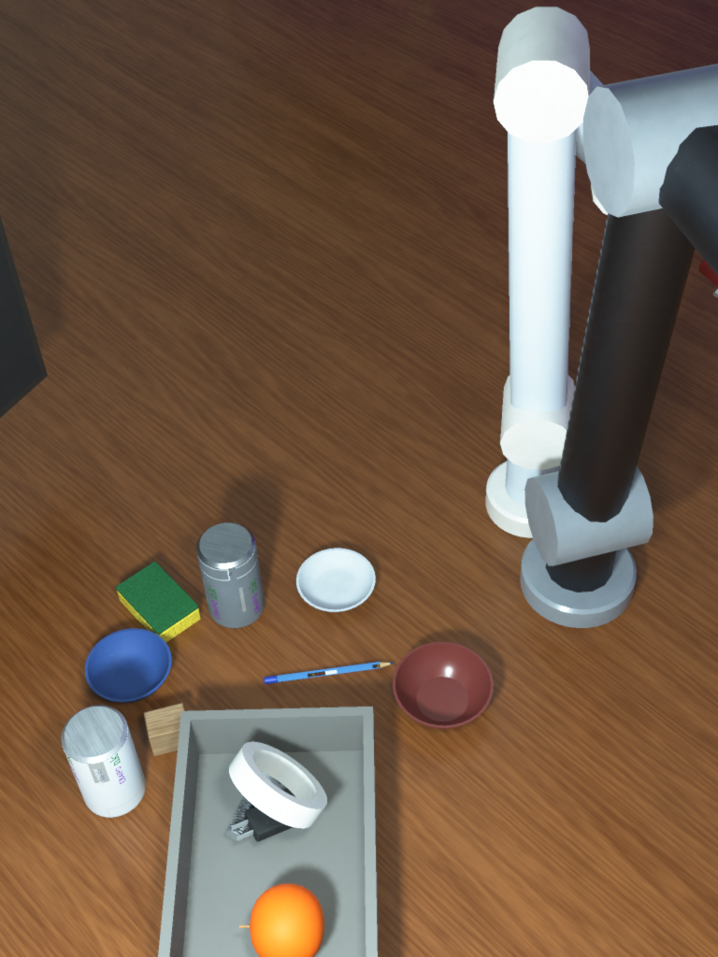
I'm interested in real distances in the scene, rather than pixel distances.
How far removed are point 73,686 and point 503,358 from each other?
0.74m

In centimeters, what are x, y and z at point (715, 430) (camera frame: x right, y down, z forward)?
(46.5, -6.3, 169.3)

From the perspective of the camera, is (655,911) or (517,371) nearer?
(655,911)

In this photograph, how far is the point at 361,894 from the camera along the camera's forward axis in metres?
1.29

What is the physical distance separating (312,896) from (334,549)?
0.45 metres

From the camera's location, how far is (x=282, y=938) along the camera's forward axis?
3.921 feet

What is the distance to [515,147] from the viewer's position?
1.21 meters

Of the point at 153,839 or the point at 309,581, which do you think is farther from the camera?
the point at 309,581

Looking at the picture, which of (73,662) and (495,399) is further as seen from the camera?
(495,399)

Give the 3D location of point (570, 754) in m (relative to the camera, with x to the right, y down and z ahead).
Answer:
(0.226, 0.295, 1.388)

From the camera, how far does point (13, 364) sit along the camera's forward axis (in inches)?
62.01

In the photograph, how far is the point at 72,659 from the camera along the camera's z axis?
1.49 m

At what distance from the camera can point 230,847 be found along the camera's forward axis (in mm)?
1328

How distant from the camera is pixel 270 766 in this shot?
1330 mm

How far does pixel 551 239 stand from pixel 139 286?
32.74 inches

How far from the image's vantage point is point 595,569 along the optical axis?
4.773 ft

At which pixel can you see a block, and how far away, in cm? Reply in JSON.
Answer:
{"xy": [164, 728], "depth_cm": 138.0}

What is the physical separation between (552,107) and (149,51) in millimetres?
1406
